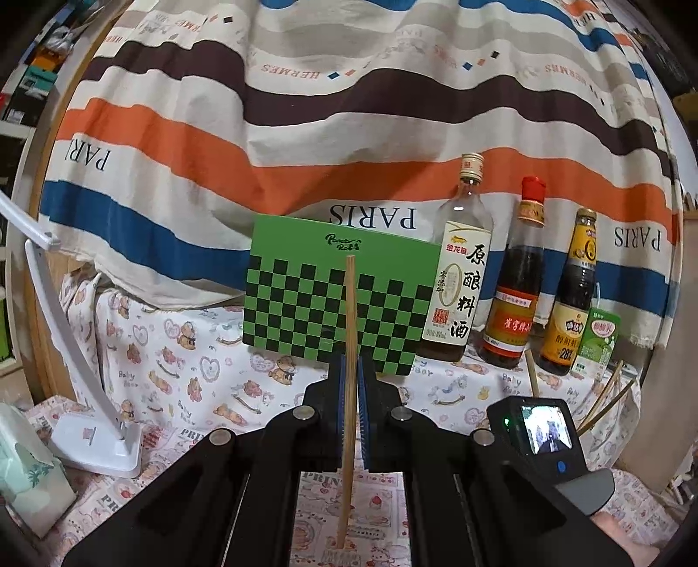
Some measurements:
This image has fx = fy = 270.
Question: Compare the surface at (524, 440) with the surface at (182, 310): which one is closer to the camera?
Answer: the surface at (524, 440)

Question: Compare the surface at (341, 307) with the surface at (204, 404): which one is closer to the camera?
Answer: the surface at (341, 307)

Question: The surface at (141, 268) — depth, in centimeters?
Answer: 26.5 cm

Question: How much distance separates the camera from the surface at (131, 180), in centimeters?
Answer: 24.3 cm

